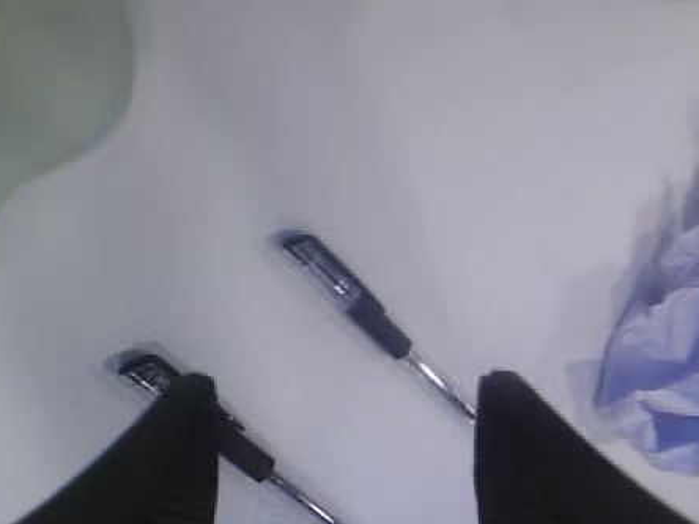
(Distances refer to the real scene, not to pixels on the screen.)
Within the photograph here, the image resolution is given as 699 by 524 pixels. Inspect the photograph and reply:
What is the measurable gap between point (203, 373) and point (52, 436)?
0.054 m

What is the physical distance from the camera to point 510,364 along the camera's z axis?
1.126 feet

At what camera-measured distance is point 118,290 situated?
27.2 cm

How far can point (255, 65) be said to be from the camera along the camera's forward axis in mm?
290

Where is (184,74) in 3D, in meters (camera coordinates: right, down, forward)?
(-0.060, -0.068, 0.278)

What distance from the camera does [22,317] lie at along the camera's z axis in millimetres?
259

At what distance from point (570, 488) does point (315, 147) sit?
0.229m

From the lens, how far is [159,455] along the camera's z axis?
92 mm

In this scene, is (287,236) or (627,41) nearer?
(287,236)

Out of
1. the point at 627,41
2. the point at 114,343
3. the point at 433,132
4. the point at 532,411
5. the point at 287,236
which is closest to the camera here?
the point at 532,411

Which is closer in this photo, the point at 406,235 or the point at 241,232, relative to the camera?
the point at 241,232

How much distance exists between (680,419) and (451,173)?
0.146 meters

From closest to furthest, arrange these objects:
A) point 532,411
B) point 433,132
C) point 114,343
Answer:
point 532,411 < point 114,343 < point 433,132

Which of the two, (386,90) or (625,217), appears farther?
(625,217)

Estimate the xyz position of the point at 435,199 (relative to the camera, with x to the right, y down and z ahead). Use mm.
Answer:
(36, -27, 325)

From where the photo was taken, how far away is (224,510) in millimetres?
290

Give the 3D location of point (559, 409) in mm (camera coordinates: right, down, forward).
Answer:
(94, 66, 355)

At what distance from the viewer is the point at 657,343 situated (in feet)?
1.189

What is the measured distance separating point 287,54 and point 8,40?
0.323 feet

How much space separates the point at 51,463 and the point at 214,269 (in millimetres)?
85

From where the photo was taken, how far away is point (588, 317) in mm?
361

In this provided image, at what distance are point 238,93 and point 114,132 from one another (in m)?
0.048

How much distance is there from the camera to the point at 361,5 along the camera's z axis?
30.7 centimetres
